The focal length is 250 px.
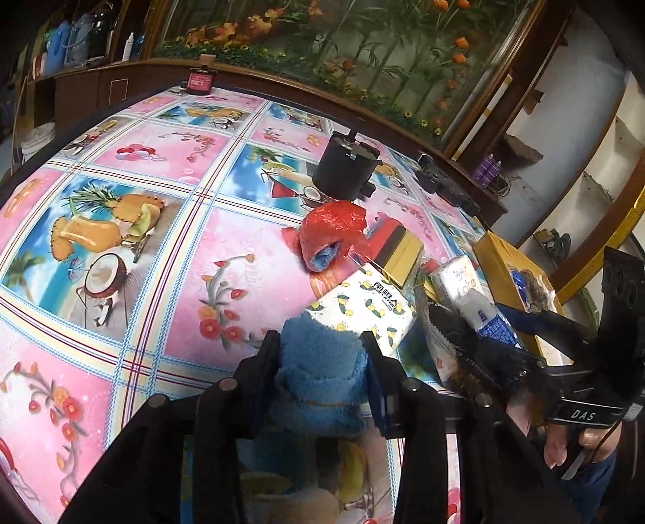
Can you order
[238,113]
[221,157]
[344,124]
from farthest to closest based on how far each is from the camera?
[344,124]
[238,113]
[221,157]

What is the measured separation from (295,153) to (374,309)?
0.824ft

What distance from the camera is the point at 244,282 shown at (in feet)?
0.50

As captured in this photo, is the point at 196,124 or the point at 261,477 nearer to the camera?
the point at 261,477

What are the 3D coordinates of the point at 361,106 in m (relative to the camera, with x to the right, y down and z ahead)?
(0.214, -0.858, 1.060)

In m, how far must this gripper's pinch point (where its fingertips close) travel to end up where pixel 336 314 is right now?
0.01

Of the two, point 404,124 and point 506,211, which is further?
point 506,211

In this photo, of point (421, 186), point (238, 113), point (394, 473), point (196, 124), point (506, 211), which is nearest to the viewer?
point (394, 473)

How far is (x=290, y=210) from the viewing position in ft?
0.72

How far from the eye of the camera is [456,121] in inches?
43.99

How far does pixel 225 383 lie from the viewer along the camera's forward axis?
0.08 m

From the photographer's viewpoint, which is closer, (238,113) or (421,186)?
(238,113)

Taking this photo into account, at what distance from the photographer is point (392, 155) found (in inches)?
20.48

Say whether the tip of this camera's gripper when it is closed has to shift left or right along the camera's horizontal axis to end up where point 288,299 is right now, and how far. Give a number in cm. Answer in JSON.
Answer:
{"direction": "left", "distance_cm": 2.0}

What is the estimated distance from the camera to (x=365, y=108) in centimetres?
106.7

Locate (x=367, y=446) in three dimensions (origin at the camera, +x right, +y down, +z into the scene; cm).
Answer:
(2.6, 9.7, 11.2)

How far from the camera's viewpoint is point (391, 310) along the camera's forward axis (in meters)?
0.15

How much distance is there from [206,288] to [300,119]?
1.423 ft

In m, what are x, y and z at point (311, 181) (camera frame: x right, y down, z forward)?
(-0.010, -0.103, 0.269)

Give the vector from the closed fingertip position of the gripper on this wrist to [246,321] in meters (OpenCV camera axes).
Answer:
(-0.042, -0.007, 0.006)

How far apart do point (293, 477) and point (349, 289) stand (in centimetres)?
11.1

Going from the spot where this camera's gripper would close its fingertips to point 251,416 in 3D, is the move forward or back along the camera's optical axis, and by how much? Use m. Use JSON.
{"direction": "back", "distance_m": 0.061}

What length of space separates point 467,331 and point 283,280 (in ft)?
0.42

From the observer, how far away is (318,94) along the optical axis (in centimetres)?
95.6

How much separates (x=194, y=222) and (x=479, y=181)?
161.9cm

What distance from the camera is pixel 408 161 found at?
569 millimetres

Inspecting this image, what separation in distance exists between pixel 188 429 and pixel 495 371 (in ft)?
0.54
